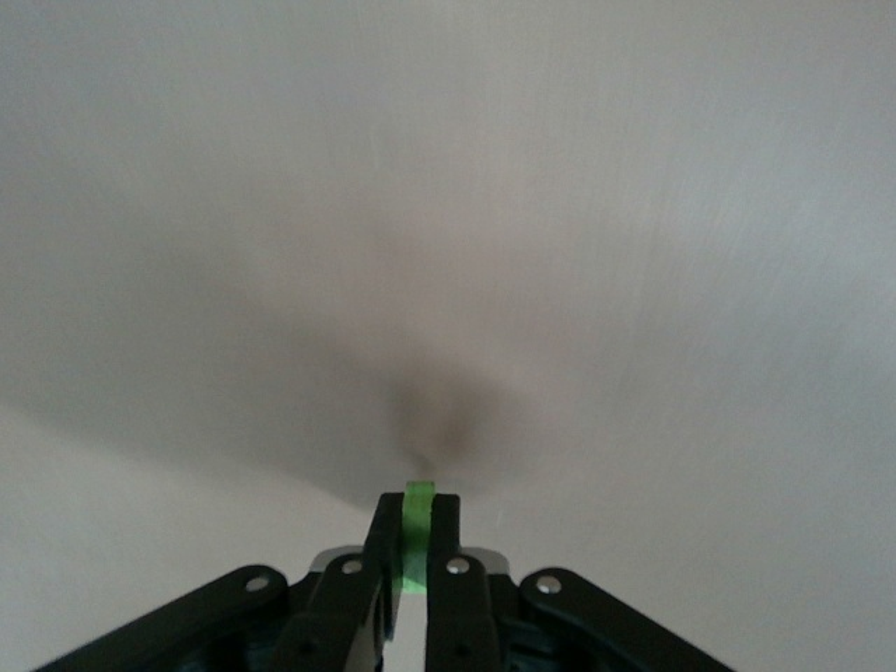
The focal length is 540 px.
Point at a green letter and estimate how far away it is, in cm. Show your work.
Position in the image: (416, 532)
Endpoints: (410, 590), (420, 482)
Size in pixels = sqrt((420 - 410)**2 + (590 - 482)**2) = 108 px
Physical size ~ 2.9 cm
Depth = focal length * physical size / size in pixels = 540 * 2.9 / 108 = 14.5 cm
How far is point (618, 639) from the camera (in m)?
0.094
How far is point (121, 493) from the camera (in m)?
0.180
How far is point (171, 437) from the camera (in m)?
0.171
